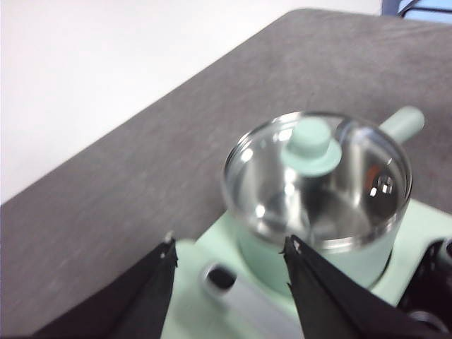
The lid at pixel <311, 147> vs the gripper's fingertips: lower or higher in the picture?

higher

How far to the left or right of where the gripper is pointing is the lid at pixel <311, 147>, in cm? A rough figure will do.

6 centimeters to the right

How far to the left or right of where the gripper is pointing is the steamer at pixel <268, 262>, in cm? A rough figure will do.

3 centimeters to the right

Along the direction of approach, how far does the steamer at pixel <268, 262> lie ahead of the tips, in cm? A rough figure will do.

approx. 12 centimeters

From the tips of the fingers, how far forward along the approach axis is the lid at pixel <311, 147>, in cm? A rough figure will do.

approx. 14 centimeters

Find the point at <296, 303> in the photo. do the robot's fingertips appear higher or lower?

higher

